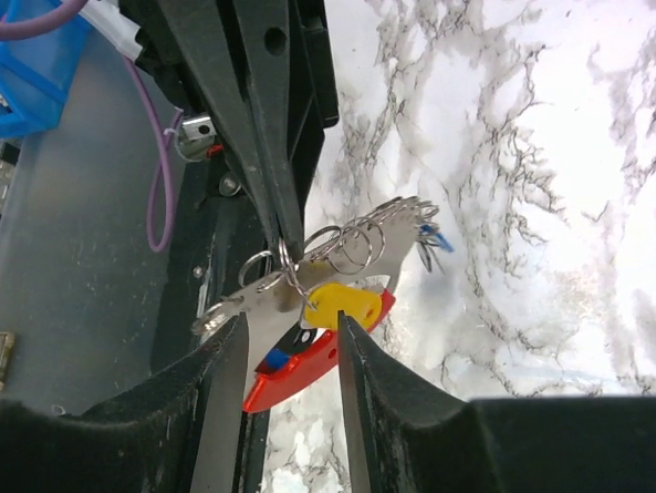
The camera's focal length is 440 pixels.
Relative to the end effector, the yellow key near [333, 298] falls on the right.
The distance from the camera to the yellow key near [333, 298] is 19.9 cm.
